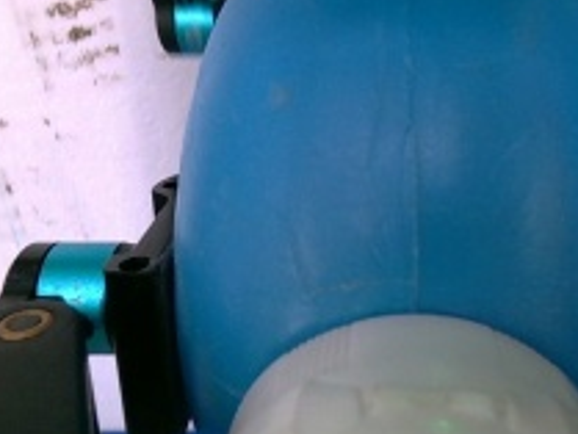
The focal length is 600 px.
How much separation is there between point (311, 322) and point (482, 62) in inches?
1.48

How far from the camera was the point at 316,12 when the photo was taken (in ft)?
0.246

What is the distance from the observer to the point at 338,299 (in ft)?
0.227

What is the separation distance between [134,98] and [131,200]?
0.049 meters

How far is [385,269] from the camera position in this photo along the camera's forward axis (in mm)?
69

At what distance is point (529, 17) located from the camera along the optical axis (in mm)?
74

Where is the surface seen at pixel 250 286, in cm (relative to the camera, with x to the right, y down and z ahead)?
(-0.5, 0.8, 7.3)

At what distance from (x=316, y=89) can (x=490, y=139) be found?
22 mm

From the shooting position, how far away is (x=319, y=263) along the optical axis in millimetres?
70

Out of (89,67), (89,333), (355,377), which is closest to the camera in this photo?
(355,377)

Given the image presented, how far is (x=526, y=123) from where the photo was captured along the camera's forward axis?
7.1 centimetres

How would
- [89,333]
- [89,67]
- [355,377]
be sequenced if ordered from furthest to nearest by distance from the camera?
1. [89,67]
2. [89,333]
3. [355,377]

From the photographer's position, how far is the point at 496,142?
0.230 feet

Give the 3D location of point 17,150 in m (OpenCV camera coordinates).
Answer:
(-0.127, -0.031, 0.289)

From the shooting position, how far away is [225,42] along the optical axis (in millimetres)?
83

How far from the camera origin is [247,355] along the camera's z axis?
73 millimetres

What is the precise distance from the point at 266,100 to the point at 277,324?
0.028 metres

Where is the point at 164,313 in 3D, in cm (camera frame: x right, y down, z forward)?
(-1.7, 1.3, 8.3)

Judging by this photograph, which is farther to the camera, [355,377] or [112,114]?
[112,114]

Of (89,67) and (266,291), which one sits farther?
(89,67)

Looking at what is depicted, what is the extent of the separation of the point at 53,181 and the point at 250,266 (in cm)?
24.5
